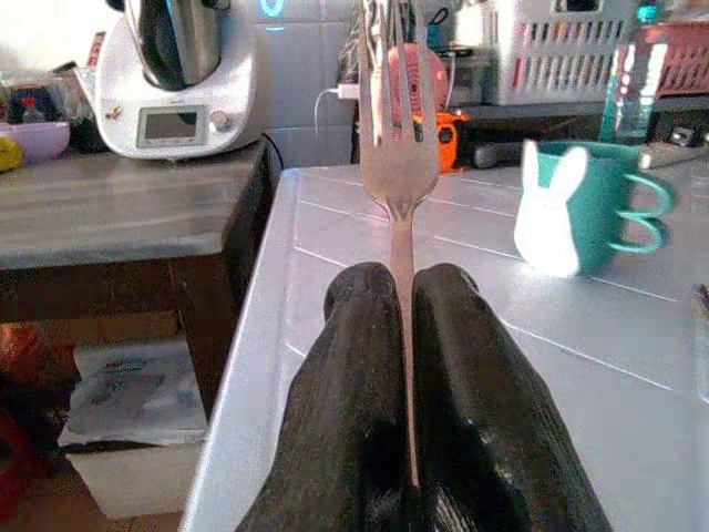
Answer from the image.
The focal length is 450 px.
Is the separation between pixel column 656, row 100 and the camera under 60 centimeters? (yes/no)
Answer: no
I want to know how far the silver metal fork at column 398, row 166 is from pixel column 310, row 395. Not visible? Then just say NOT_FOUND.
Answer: ~8.2 centimeters
